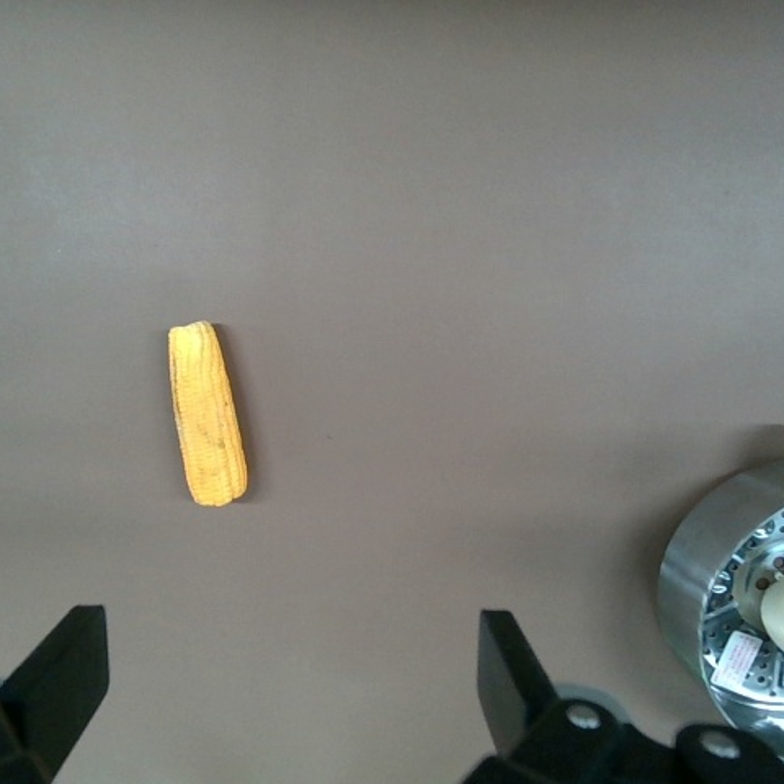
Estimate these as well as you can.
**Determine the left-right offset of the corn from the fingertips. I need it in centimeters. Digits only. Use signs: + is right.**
-9.8

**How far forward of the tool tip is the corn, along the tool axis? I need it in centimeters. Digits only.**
35.8

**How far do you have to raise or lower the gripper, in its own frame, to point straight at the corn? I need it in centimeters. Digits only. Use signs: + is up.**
0.8

